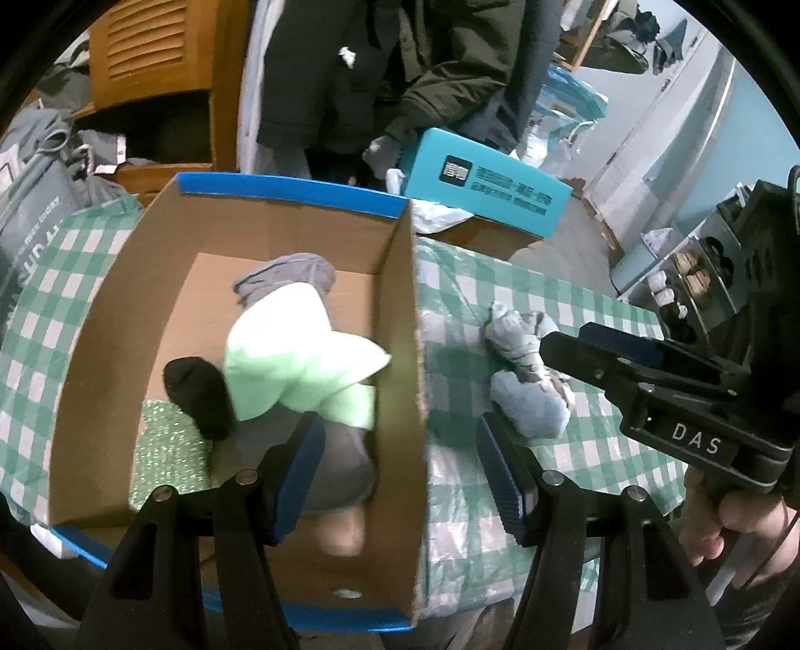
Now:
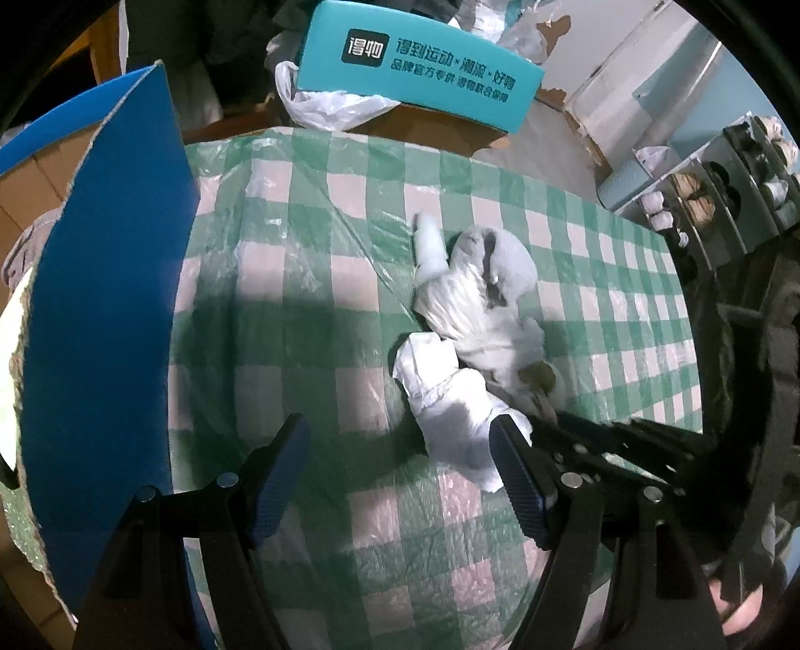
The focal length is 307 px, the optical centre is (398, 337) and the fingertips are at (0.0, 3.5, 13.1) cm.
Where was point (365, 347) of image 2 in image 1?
[480, 375]
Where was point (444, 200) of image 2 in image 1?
[514, 296]
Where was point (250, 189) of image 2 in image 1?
[420, 278]
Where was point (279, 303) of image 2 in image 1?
[444, 345]
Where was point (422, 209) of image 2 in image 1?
[503, 301]
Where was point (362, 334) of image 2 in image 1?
[481, 367]
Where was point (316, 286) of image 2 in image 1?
[460, 339]
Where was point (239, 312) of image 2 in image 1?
[426, 346]
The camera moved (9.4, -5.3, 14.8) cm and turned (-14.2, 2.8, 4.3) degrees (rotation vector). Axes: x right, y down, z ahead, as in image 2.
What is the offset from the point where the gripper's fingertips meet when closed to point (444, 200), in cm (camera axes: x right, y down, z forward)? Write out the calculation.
Same point in image 1: (514, 296)
Lens distortion: too large to triangulate
Depth ≈ 22.1 cm
Right of the camera ≈ 3.6 cm
Down from the camera ≈ -10.7 cm
From the fingertips = (right, down, depth) - fingertips = (3.6, -10.7, 22.1) - (0.0, 3.5, 13.1) = (3.6, -14.2, 9.0) cm
Would closing now pinch that exact spot? no
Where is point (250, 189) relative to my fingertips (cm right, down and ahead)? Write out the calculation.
Same point in image 1: (420, 278)
Lens distortion: too large to triangulate
Depth ≈ 16.2 cm
Right of the camera ≈ -9.4 cm
Down from the camera ≈ -9.4 cm
From the fingertips = (right, down, depth) - fingertips = (-9.4, -9.4, 16.2) - (0.0, 3.5, 13.1) = (-9.4, -12.9, 3.1) cm
Would closing now pinch that exact spot? no
